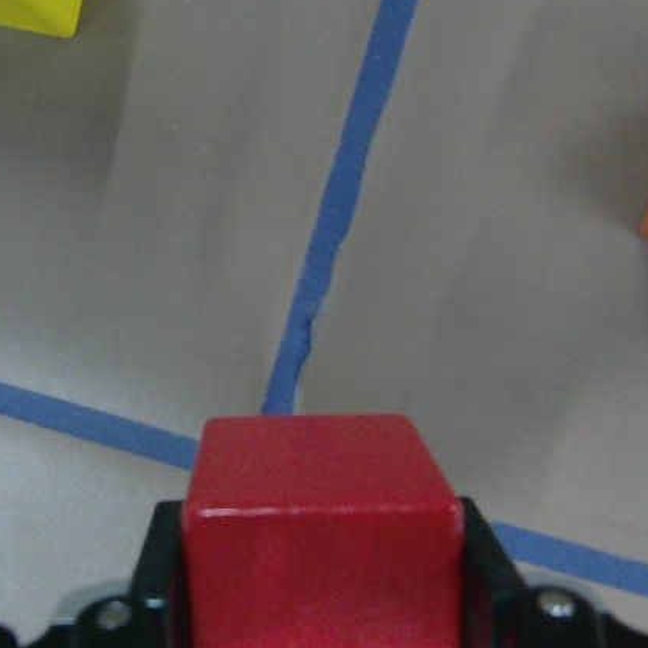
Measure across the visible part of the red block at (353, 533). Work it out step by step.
Physical size: about 4.9 cm
Opposite edges: (185, 533), (462, 533)
Size in pixels = 462 - 185 = 277 px
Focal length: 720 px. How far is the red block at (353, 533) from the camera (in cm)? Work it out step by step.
Depth = focal length * physical size / size in pixels = 720 * 4.9 / 277 = 12.7 cm
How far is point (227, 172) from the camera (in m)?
0.209
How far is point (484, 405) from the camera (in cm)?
21.0
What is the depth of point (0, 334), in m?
0.218
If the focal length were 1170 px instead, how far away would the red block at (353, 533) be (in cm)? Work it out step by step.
Depth = focal length * physical size / size in pixels = 1170 * 4.9 / 277 = 20.7 cm
